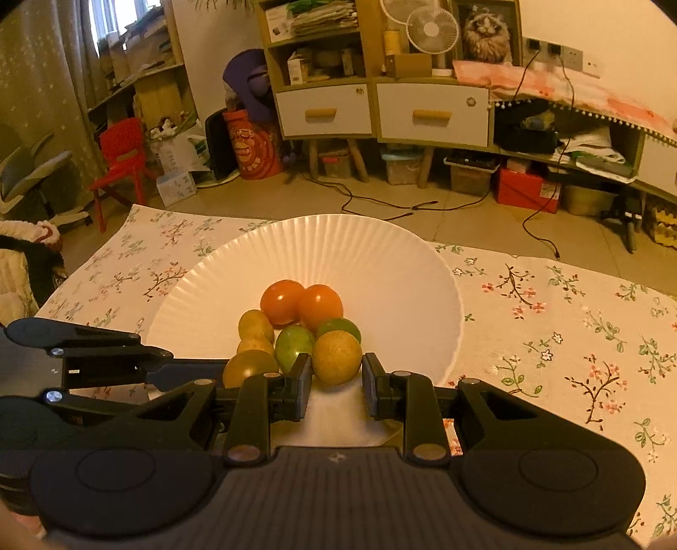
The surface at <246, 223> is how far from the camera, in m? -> approximately 0.358 meters
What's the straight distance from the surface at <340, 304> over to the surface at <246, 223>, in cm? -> approximately 20.7 centimeters
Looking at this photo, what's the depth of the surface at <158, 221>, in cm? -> approximately 41.5 centimeters
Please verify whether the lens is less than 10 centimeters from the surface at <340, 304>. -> nope
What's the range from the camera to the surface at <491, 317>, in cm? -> approximately 20.8 centimeters
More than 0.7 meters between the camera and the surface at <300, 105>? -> yep
